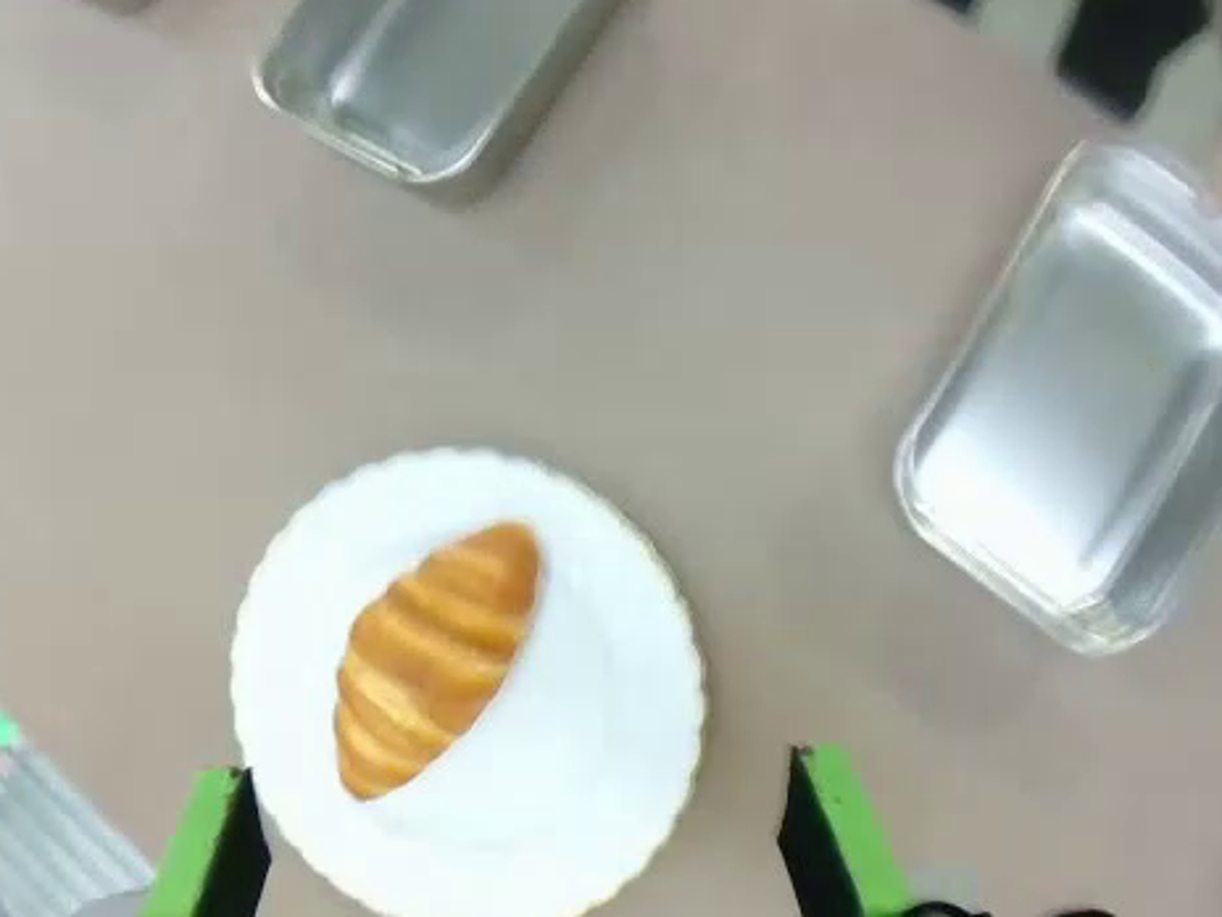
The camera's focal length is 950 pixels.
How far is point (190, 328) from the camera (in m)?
0.476
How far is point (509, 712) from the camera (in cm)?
41.6
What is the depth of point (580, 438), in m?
0.417
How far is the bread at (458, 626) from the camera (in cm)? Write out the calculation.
Physical size ≈ 12.8 cm
Edges: (338, 747), (539, 546)
Size in pixels = √((539 − 338)² + (747 − 546)²) = 284 px
Depth = focal length × physical size ÷ size in pixels = 950 × 12.8 ÷ 284 = 42.8 cm
